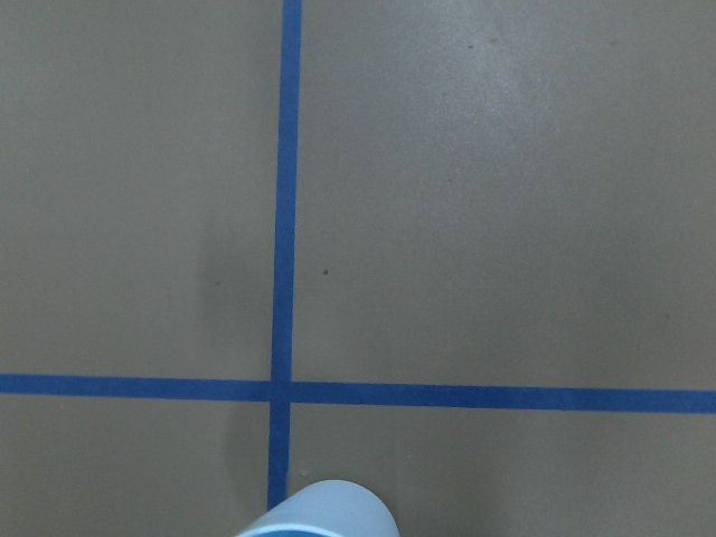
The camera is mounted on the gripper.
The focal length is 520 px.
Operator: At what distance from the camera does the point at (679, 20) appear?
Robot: Approx. 24.0 cm.
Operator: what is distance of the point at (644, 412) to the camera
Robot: Approx. 22.8 cm.
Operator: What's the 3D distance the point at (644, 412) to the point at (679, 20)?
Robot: Approx. 18.2 cm.
